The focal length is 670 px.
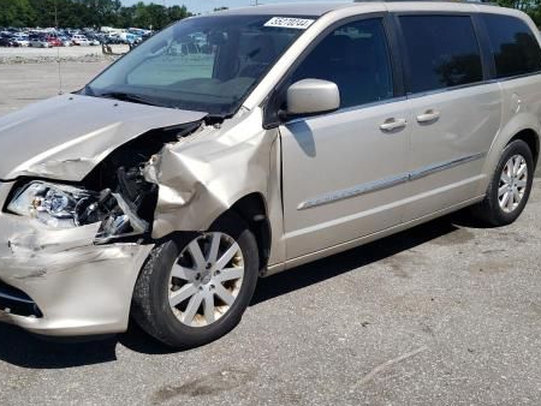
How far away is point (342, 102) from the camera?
4030 millimetres

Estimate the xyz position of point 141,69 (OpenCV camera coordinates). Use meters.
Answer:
(-0.88, -0.91, 4.46)

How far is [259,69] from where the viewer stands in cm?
382

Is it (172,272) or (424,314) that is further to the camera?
(424,314)

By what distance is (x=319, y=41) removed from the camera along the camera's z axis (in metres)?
3.93

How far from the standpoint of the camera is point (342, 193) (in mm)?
4037

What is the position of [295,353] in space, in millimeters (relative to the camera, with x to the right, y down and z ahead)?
(127, 784, 3510)

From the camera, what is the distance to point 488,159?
5272mm

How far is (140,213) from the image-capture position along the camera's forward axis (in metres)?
3.23

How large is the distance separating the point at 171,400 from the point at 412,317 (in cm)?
161

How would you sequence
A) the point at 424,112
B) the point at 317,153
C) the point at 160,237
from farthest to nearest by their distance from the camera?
the point at 424,112 → the point at 317,153 → the point at 160,237

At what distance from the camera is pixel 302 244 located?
3.91 m

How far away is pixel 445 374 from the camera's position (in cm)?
336

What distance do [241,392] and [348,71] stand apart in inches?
80.4

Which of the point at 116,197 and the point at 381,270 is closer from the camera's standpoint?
the point at 116,197

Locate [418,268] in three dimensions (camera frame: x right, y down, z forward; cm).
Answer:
(105, 46, 481)

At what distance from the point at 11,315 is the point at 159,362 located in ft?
2.52

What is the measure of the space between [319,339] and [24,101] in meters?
13.3

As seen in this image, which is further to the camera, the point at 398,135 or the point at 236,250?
the point at 398,135

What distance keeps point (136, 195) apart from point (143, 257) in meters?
0.34

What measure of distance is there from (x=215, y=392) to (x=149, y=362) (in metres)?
0.44

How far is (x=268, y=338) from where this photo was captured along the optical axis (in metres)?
3.67

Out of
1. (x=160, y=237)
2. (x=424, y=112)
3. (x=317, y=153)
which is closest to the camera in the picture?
(x=160, y=237)
